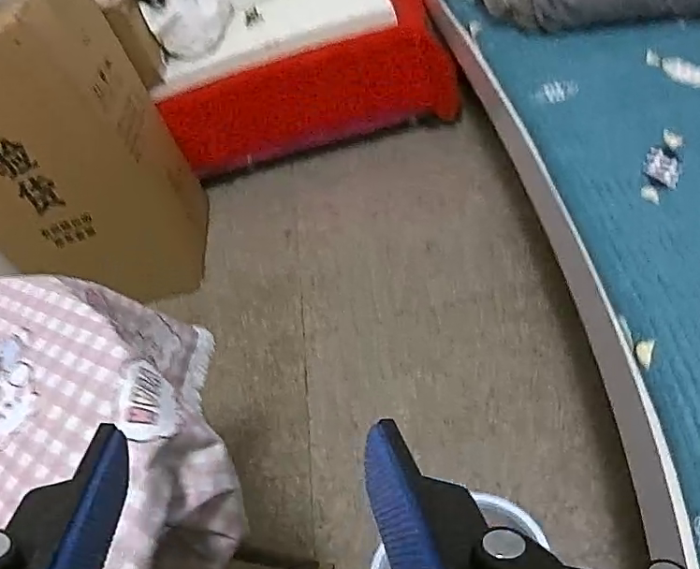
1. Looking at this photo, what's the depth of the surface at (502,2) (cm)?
102.6 centimeters
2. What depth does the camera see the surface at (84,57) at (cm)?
104.5 centimeters
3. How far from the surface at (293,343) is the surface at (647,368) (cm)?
81.7 centimeters
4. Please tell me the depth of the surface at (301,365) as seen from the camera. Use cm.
124.1 centimeters
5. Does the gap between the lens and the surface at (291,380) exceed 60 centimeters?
yes
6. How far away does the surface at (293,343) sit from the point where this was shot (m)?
1.280 meters
